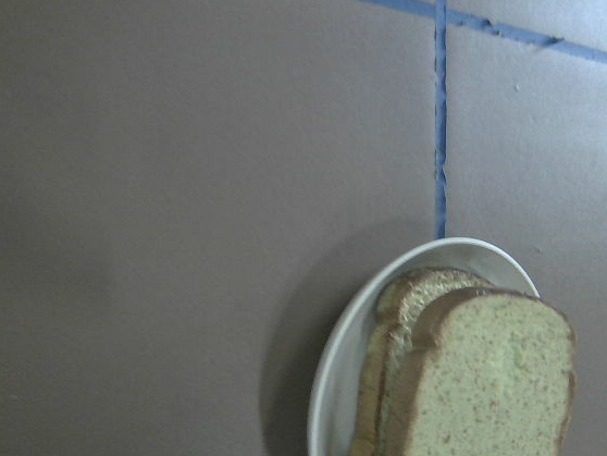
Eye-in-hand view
<question>Of the two, point column 160, row 9 and point column 522, row 165, which one is farther back?</question>
<answer>Point column 522, row 165</answer>
<question>For point column 455, row 245 and point column 486, row 127, which is farther from the camera?</question>
<answer>Point column 486, row 127</answer>
<question>Using depth, how far is point column 210, row 262 from point column 8, row 216 (centimetres)?</question>
<answer>9.0 centimetres</answer>
<question>If I'm looking through this camera, how far away is point column 459, row 228 (centimetres)?</question>
<answer>34.2 centimetres</answer>
